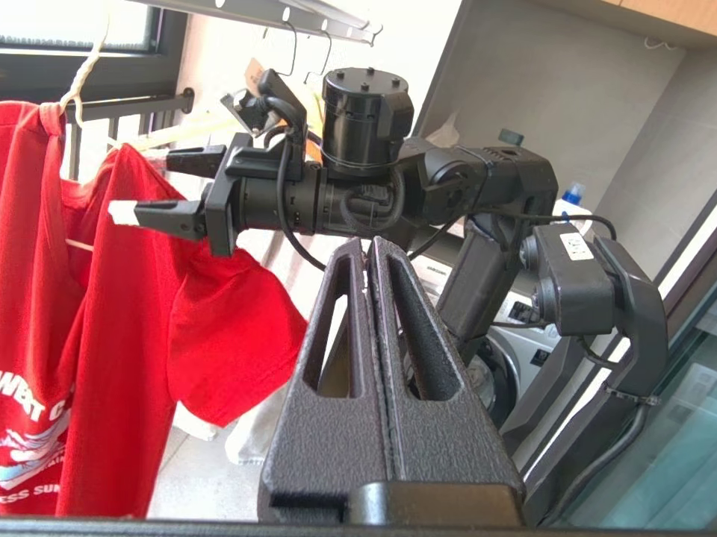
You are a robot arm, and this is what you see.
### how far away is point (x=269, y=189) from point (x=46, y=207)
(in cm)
~18.2 centimetres

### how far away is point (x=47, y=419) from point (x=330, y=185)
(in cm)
~32.4 centimetres

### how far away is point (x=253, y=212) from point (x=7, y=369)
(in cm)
~25.4 centimetres

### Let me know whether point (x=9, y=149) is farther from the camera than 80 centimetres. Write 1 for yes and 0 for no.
0

